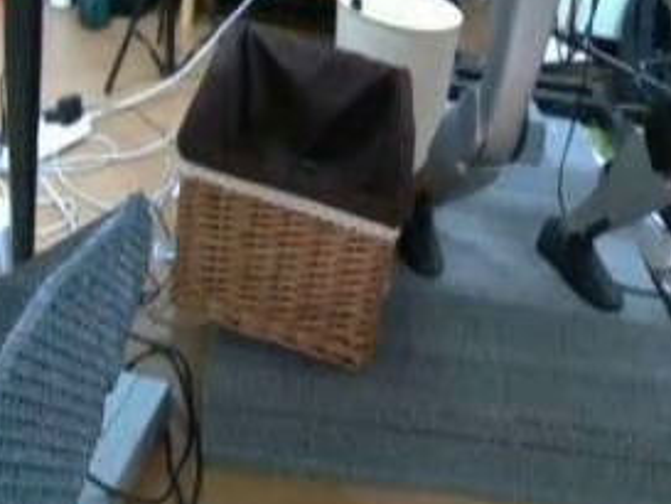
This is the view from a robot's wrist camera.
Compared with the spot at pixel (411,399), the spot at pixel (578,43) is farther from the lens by 1.07m.
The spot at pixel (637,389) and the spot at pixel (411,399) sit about 0.37m from each other.
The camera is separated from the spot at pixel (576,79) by 2.24m.
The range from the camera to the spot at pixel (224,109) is 1.23m.
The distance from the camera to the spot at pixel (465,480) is 1.16m.
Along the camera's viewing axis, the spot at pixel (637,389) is 1.20m out.
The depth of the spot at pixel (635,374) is 1.23m.
